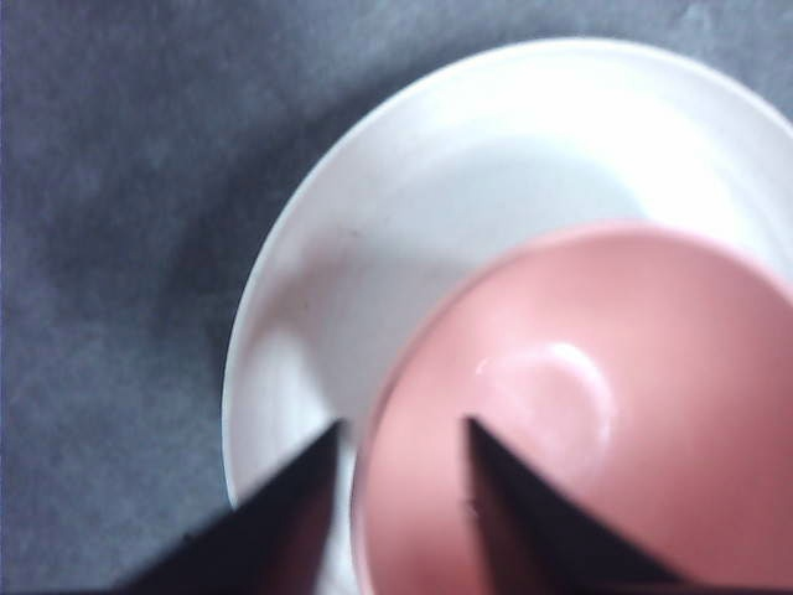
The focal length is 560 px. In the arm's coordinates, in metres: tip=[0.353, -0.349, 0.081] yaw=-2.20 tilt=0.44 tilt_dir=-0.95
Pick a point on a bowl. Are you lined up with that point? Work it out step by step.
Bowl: pixel (621, 350)
Where the gripper would land: (390, 409)
Error right in the picture ≈ 0.071 m
Error up in the picture ≈ 0.017 m
Picture right, in the arm's axes = (cos(yaw), sin(yaw)) = (cos(-2.20), sin(-2.20)) = (-0.589, -0.808)
Picture up, in the arm's axes = (-sin(yaw), cos(yaw)) = (0.808, -0.589)
Move = error right · picture right + error up · picture up = 0.071 · (-0.589, -0.808) + 0.017 · (0.808, -0.589) = (-0.028, -0.067) m
Goal = tip + move = (0.353, -0.349) + (-0.028, -0.067) = (0.325, -0.416) m
Distance to move = √((-0.028)² + (-0.067)²) = 0.073 m
Lined up (within 0.02 m)? 0.073 ≥ 0.02, so no
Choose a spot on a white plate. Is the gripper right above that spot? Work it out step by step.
White plate: pixel (529, 139)
Where the gripper would land: (390, 409)
Error right in the picture ≈ 0.044 m
Error up in the picture ≈ 0.082 m
Picture right, in the arm's axes = (cos(yaw), sin(yaw)) = (cos(-2.20), sin(-2.20)) = (-0.589, -0.808)
Picture up, in the arm's axes = (-sin(yaw), cos(yaw)) = (0.808, -0.589)
Move = error right · picture right + error up · picture up = 0.044 · (-0.589, -0.808) + 0.082 · (0.808, -0.589) = (0.040, -0.084) m
Goal = tip + move = (0.353, -0.349) + (0.040, -0.084) = (0.393, -0.433) m
Distance to move = √(0.040² + (-0.084)²) = 0.093 m
Lined up (within 0.02 m)? 0.093 ≥ 0.02, so no
